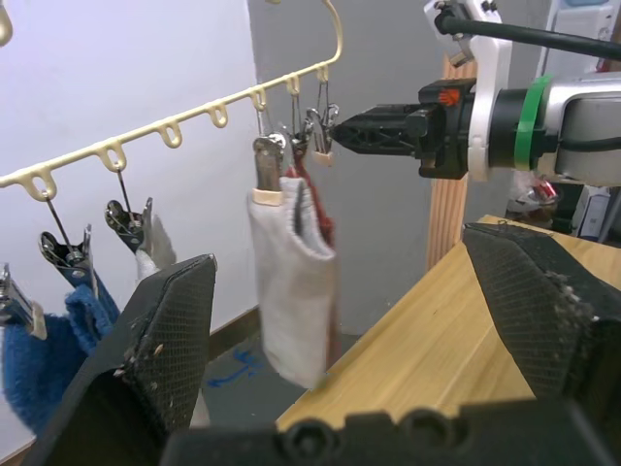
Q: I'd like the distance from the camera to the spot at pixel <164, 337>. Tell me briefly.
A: Maybe 2.8 inches.
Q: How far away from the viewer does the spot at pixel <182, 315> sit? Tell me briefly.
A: Roughly 3.2 inches.
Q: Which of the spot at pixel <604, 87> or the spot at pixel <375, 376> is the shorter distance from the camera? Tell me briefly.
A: Going with the spot at pixel <604, 87>.
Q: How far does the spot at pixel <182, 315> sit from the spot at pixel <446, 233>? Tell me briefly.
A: Somewhere around 19.7 inches.
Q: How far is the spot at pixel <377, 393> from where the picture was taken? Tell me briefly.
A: Close to 13.3 inches.
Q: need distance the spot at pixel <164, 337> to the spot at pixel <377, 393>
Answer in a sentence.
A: It's about 12.1 inches.
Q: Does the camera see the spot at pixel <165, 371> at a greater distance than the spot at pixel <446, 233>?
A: no
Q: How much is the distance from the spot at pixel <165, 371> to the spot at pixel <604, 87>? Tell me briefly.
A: About 9.2 inches apart.
